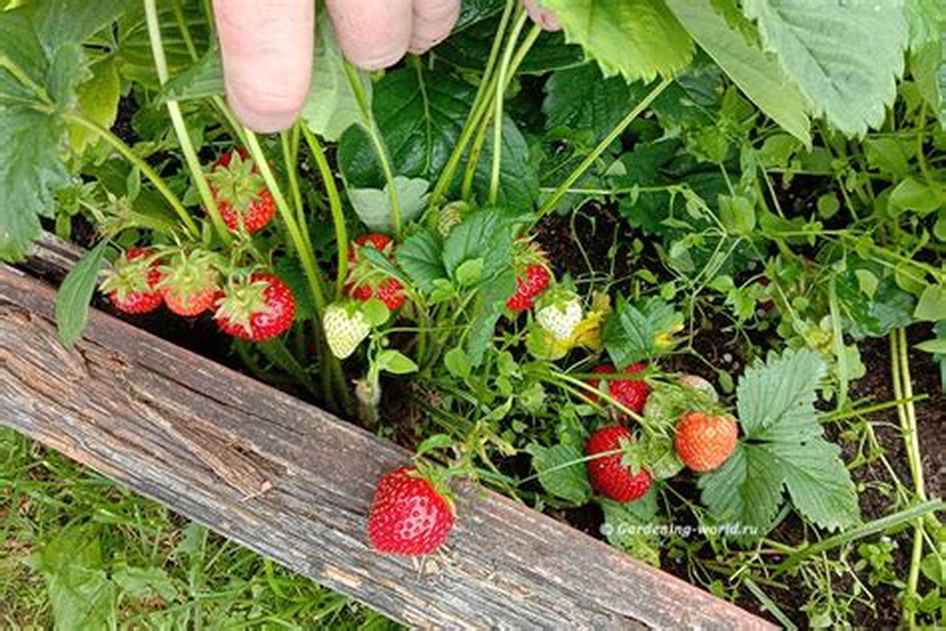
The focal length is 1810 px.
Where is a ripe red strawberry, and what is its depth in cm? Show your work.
Location: (408, 514)
Endpoints: (392, 472), (424, 554)
Size in pixels = sqrt((424 - 392)^2 + (554 - 472)^2) = 88 px
True size ≈ 3.1 cm
Depth = focal length * true size / size in pixels = 1810 * 3.1 / 88 = 63.8 cm
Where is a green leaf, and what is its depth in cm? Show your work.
Location: (408, 126)
Endpoints: (346, 180), (464, 82)
Size in pixels = sqrt((464 - 346)^2 + (180 - 82)^2) = 153 px
True size ≈ 5.9 cm
Depth = focal length * true size / size in pixels = 1810 * 5.9 / 153 = 69.8 cm
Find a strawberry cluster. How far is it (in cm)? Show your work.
Location: (210, 270)
Endpoints: (124, 312), (274, 212)
Size in pixels = sqrt((274 - 124)^2 + (312 - 212)^2) = 180 px
True size ≈ 6.3 cm
Depth = focal length * true size / size in pixels = 1810 * 6.3 / 180 = 63.4 cm
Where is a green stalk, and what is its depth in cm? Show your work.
Location: (306, 264)
Endpoints: (252, 132), (348, 406)
Size in pixels = sqrt((348 - 252)^2 + (406 - 132)^2) = 290 px
True size ≈ 11.3 cm
Depth = focal length * true size / size in pixels = 1810 * 11.3 / 290 = 70.5 cm
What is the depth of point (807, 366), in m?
0.72
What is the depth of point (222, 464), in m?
0.67
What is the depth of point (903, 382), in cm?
77.9
